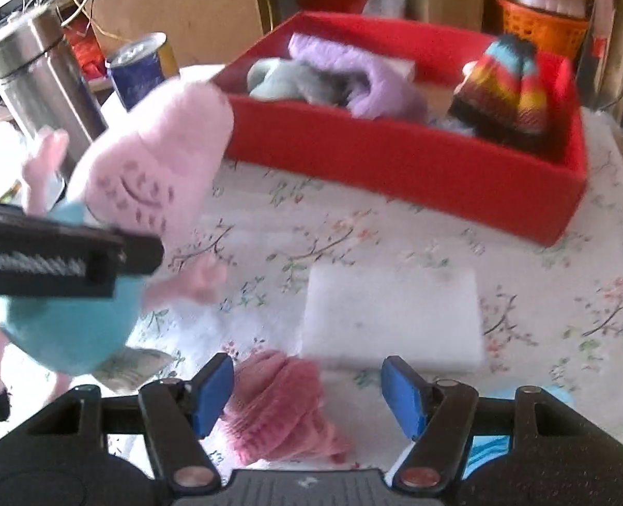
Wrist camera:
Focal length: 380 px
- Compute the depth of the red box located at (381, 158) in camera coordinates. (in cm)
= 24.2
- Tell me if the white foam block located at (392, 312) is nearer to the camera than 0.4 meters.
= Yes.
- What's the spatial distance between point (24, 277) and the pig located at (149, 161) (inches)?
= 3.3
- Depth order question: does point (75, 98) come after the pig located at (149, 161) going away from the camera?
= Yes.
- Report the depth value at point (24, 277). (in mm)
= 80
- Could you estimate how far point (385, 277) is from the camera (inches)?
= 8.3
